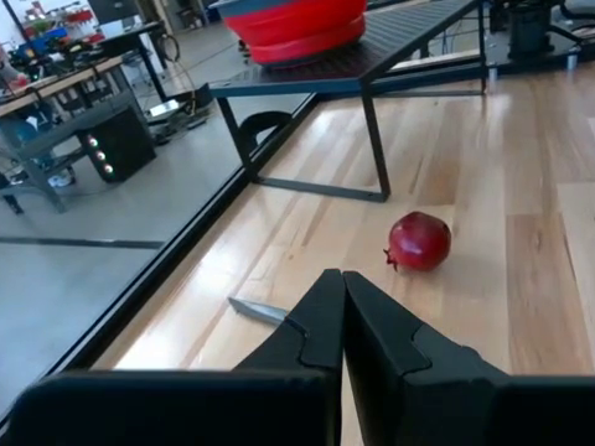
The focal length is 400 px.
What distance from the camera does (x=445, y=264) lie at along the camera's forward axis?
0.326 m

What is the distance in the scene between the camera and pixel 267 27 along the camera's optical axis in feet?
1.374

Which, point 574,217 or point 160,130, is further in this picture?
point 160,130

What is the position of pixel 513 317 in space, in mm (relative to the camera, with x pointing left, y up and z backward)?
(-146, -64, -266)

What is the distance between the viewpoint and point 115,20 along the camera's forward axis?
356.7cm

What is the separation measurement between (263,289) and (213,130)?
3.616 metres

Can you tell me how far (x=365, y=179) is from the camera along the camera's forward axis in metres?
0.485

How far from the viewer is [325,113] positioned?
726 mm

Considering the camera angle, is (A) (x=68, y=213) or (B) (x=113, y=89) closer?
(A) (x=68, y=213)

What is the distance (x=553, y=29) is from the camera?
62.3 cm

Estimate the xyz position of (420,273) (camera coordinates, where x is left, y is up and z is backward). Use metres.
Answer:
(-0.101, -0.041, -0.326)

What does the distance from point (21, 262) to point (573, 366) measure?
3.174 m

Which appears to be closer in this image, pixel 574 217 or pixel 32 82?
pixel 574 217

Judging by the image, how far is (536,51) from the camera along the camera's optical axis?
24.31 inches

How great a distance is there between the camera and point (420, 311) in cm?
29.3

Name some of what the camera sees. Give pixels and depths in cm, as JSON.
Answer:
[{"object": "red pomegranate", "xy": [419, 240], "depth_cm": 30.4}, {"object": "thin dark knife", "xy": [258, 310], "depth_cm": 33.9}]

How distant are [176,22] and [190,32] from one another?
0.430 m

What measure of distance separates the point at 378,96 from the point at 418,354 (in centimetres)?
71.8
